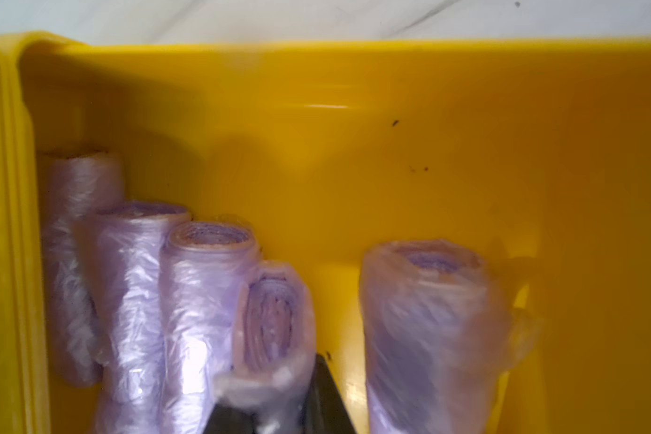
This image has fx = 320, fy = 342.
For the fingers to line up with the purple roll at (84, 179), the hand should shift 72 millimeters left.
To be aimed dead at the purple roll at (84, 179), I should move in my camera view up.
The along-axis distance from the fingertips to the purple roll at (84, 179) works out to 42 millimeters.
